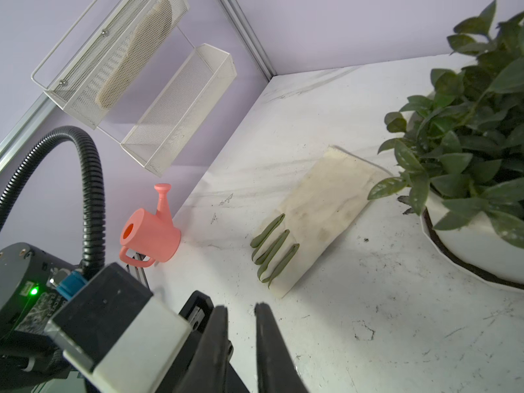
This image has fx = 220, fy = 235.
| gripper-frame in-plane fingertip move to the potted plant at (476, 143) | 16.1 centimetres to the right, 4.7 centimetres up |
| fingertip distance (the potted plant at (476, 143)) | 18.6 centimetres |
